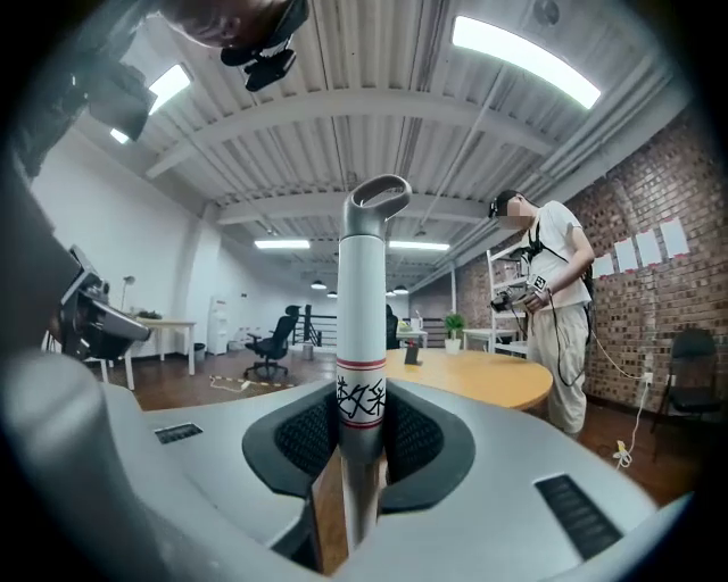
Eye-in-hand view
What is the distance between the spot at 218,254 and the spot at 284,142, measured point to point? Measure in m. Tell me briefly.
Answer:
I'd say 3.3 m.
The spot at 218,254: less than 2 m from camera?
Answer:
no
How far does the spot at 297,150 lie from the point of view of this shot? Measure in m. Tell me briefly.
Answer:
I'd say 2.0 m.
What distance is the spot at 207,275 from the camera at? Measure in m. Tell me briefly.
Answer:
Around 3.1 m.
Estimate the camera's range to the spot at 284,142. Measure in m. Tell me briefly.
Answer:
It's roughly 1.8 m from the lens.
Camera-to-spot at 507,172 range? Measure in m. Tell me briefly.
Answer:
Estimated at 2.0 m.
Calculate the distance from the spot at 288,292 to the spot at 207,275. Measure in m. Tell me briefly.
Answer:
That's roughly 3.9 m.
When you look at this photo, can you tell me which of the two, the spot at 288,292 or the spot at 516,234, is positioned farther away from the camera that took it? Tell me briefly.
Answer:
The farther one is the spot at 288,292.
